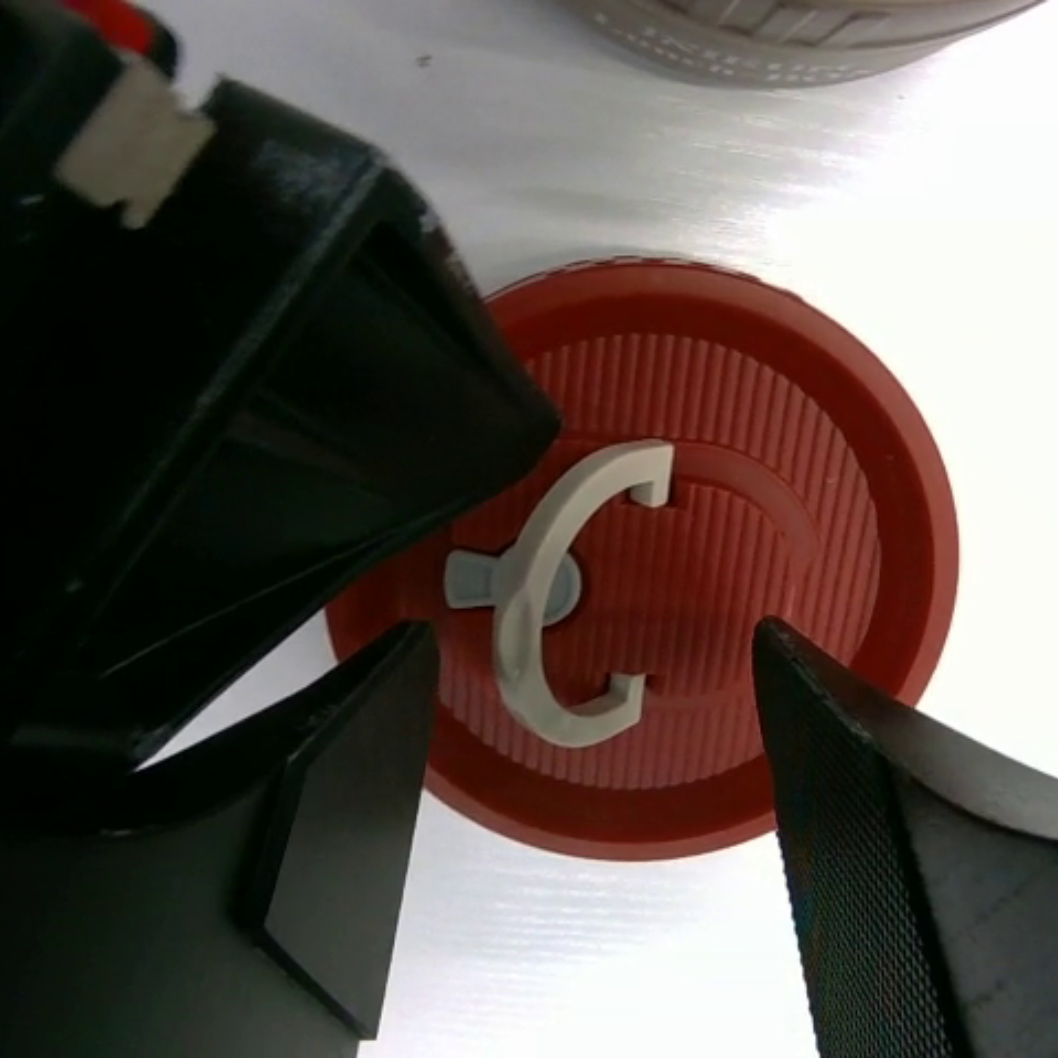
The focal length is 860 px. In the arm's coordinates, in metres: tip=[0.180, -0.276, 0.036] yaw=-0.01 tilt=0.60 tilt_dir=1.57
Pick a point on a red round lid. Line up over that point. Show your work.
Red round lid: at (807, 516)
Spot straight below the gripper: (588, 614)
Gap right in the picture ≈ 0.041 m
Gap up in the picture ≈ 0.018 m
Picture right, in the arm's axes = (cos(yaw), sin(yaw)) = (cos(-0.01), sin(-0.01)) = (1.000, -0.010)
Picture up, in the arm's axes = (-sin(yaw), cos(yaw)) = (0.010, 1.000)
Move = gap right · picture right + gap up · picture up = 0.041 · (1.000, -0.010) + 0.018 · (0.010, 1.000) = (0.041, 0.018) m
Goal = tip + move = (0.180, -0.276) + (0.041, 0.018) = (0.221, -0.258) m
Length of the move = √(0.041² + 0.018²) = 0.045 m
Lined up to begin with (within 0.02 m)? 0.045 ≥ 0.02, so no
